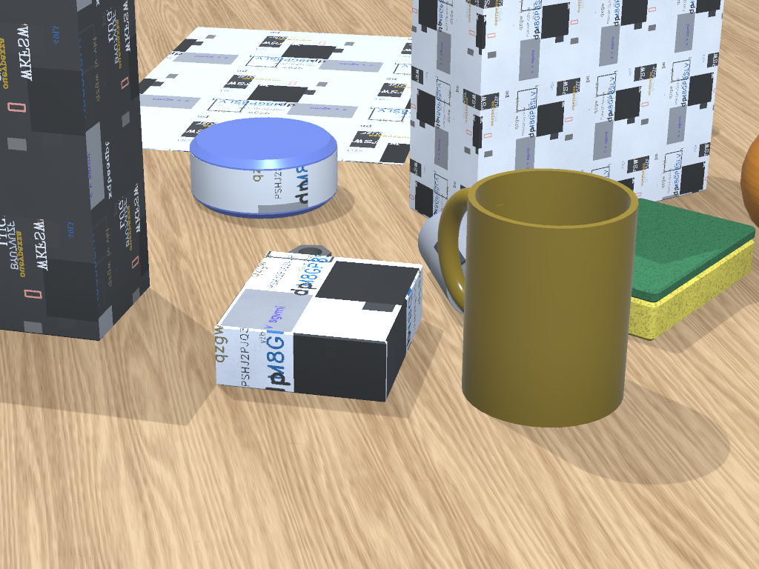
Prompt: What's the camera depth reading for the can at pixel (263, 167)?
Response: I'd estimate 88.6 centimetres.

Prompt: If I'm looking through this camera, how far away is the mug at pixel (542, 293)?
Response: 65.8 centimetres or so.

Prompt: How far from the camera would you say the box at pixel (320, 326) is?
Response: The camera is 70.4 centimetres from the box at pixel (320, 326).

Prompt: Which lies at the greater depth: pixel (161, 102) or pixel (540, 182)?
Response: Pixel (161, 102), it's more distant.

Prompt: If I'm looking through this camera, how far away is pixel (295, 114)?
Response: About 107.7 centimetres.

